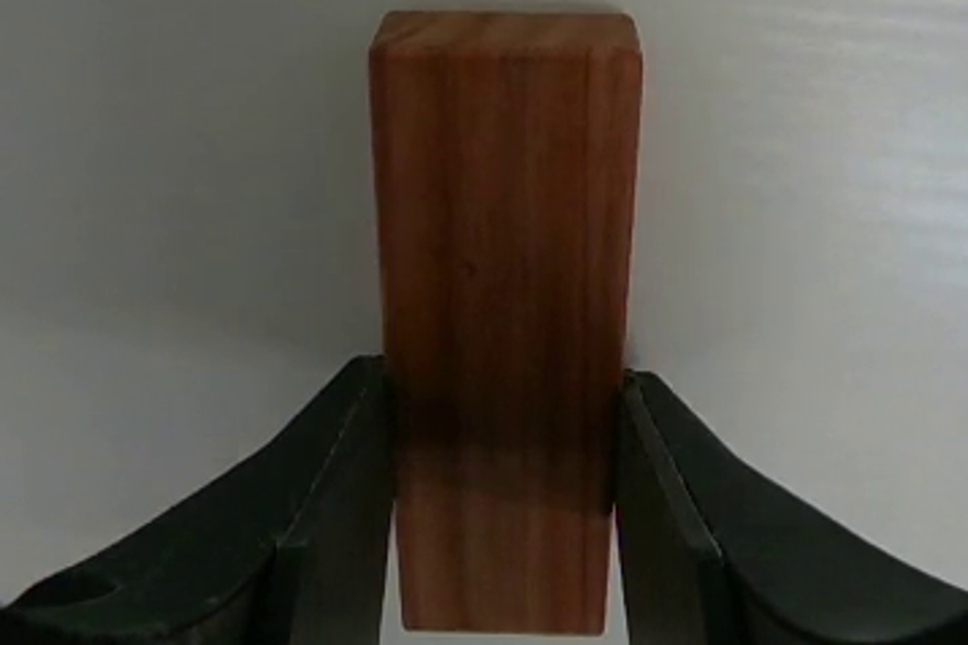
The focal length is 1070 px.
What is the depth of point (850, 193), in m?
0.136
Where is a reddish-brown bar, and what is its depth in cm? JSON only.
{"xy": [502, 112], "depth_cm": 11.4}
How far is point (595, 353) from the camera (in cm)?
12.8
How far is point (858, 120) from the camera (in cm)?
13.1
